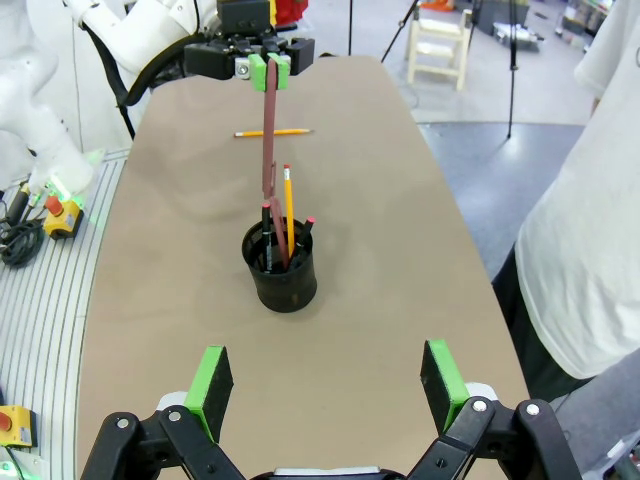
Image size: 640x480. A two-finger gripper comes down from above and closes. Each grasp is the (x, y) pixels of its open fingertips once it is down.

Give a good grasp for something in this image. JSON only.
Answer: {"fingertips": [[248, 287], [319, 267]]}

